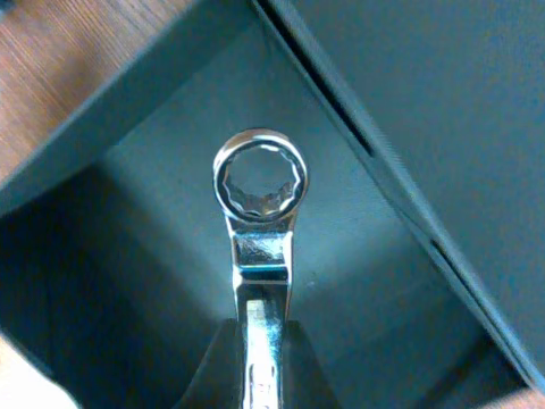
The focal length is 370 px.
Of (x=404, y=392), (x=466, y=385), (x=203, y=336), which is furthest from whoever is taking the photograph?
(x=203, y=336)

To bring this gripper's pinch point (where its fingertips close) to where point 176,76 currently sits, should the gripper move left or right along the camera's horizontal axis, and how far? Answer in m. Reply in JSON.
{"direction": "left", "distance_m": 0.044}

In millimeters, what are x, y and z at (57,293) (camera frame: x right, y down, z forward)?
(-124, 51, 207)

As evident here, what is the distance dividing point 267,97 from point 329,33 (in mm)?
83

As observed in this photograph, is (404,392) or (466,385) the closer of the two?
(466,385)

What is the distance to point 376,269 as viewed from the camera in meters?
0.224

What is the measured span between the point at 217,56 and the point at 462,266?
154 millimetres

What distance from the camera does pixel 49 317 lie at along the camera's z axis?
193 millimetres

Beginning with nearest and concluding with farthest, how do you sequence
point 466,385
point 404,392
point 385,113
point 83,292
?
point 385,113 < point 466,385 < point 404,392 < point 83,292

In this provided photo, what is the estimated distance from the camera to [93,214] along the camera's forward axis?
0.229 meters

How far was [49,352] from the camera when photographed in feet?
0.587

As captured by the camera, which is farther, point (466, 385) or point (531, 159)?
point (466, 385)

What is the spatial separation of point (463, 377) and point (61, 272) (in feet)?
0.738

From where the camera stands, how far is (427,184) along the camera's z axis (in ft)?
0.428

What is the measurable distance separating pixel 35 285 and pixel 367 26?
205mm

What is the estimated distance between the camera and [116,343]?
0.736 ft

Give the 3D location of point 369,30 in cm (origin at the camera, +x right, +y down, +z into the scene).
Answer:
(3.3, -5.9, 12.5)

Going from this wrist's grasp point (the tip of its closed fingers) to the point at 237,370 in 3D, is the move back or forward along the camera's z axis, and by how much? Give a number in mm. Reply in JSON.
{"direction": "back", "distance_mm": 20}

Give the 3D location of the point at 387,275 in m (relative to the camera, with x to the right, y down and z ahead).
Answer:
(0.069, 0.043, 0.225)

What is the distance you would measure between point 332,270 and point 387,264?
33mm

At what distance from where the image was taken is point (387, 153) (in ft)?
0.414

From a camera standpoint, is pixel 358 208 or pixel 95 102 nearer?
pixel 95 102

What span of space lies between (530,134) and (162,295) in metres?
0.217

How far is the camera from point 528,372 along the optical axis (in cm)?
14.6

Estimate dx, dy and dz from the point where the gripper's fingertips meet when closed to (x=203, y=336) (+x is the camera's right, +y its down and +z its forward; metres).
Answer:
(-0.043, 0.055, 0.153)

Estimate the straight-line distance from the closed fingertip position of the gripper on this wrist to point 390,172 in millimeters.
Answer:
75

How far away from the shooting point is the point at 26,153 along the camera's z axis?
223 mm
